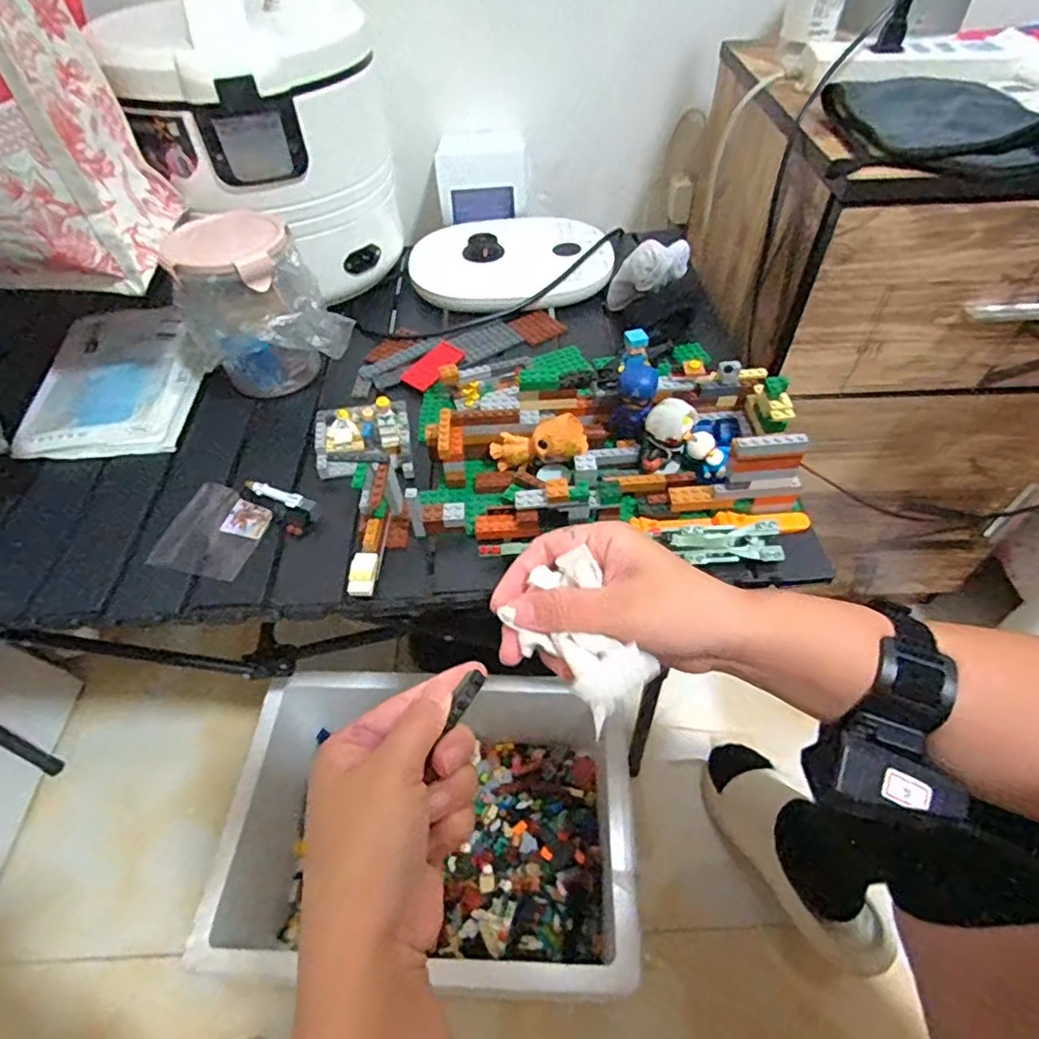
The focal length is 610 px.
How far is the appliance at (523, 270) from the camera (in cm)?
71.2
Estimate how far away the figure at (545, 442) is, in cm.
49.4
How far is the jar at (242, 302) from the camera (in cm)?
56.2
